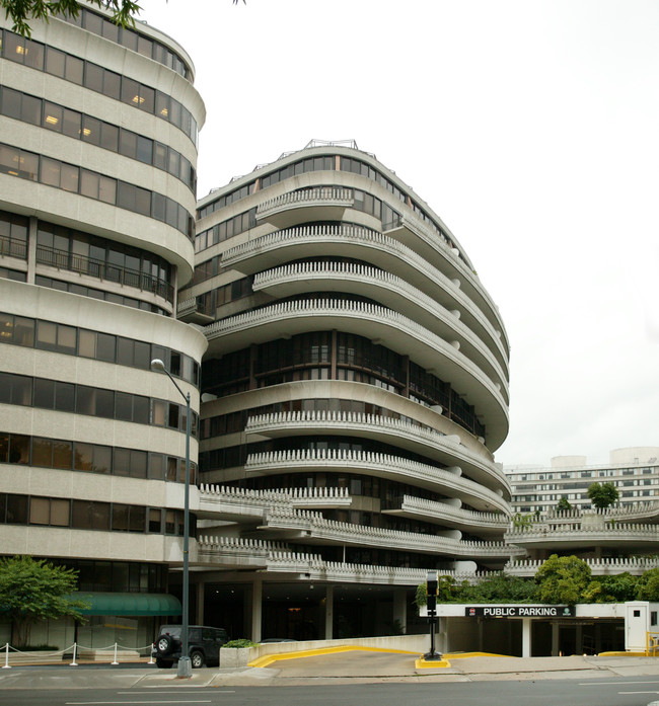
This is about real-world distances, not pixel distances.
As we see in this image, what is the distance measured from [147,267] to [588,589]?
32.3 meters

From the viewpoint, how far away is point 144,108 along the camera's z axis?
49281 mm

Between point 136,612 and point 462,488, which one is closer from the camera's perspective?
point 136,612

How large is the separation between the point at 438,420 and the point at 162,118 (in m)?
33.9

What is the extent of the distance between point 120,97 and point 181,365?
15252 millimetres

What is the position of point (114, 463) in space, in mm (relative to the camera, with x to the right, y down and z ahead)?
(-11004, 5644, 44375)

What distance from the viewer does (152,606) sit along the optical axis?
148 ft

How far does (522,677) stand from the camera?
27.2 m

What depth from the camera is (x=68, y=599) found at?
135 ft

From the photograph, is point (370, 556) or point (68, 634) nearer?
point (68, 634)

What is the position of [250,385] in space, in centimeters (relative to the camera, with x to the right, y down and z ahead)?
(-600, 248, 6631)

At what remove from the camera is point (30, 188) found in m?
44.3

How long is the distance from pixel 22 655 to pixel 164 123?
29.4 m

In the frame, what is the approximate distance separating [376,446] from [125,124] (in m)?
29.2

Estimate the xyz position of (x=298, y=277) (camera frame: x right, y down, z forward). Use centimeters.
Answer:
(-219, -538, 6144)

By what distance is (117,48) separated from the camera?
47.8m

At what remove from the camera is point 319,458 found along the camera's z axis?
5909 centimetres

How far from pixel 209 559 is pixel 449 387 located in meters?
36.4

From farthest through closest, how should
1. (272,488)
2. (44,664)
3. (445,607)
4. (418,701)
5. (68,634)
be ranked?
(272,488)
(445,607)
(68,634)
(44,664)
(418,701)

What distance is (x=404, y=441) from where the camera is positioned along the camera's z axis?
63.8m

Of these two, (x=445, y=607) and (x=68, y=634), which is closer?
(x=68, y=634)

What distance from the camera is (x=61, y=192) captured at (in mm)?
45375

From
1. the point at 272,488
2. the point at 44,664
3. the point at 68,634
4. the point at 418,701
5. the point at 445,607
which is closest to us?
the point at 418,701
